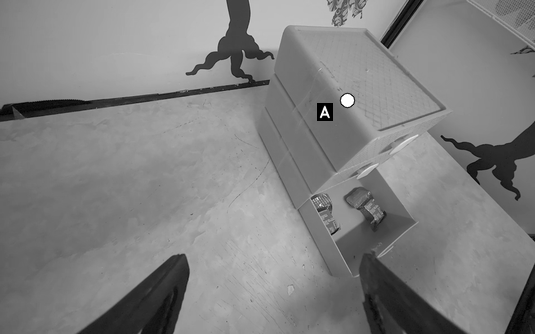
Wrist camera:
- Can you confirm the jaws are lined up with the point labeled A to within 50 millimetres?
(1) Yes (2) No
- (2)
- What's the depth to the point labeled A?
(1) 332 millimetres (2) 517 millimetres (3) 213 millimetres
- (3)
